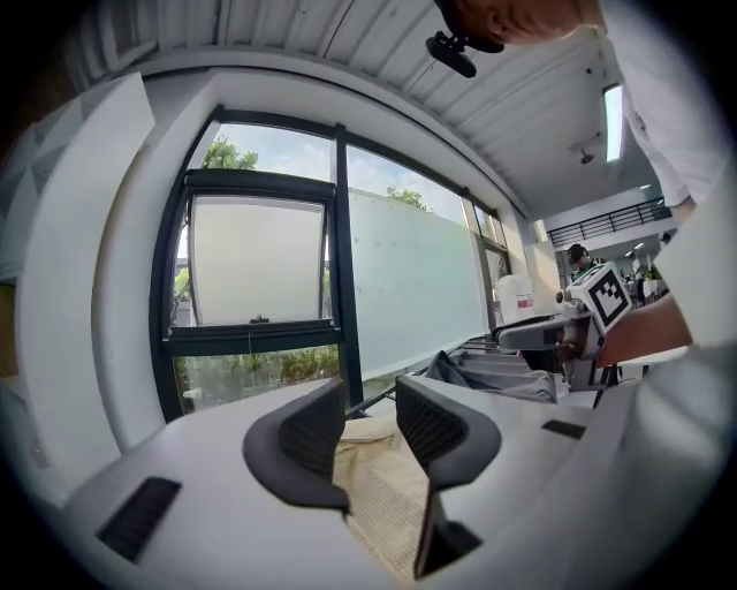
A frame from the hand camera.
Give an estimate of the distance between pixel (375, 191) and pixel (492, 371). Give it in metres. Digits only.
1.32

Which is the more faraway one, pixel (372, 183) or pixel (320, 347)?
pixel (372, 183)

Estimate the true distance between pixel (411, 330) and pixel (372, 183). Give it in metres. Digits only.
1.14

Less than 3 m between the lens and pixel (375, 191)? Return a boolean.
True

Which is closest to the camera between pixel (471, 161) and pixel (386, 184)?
pixel (386, 184)

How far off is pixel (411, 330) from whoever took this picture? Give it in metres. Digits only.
1.21

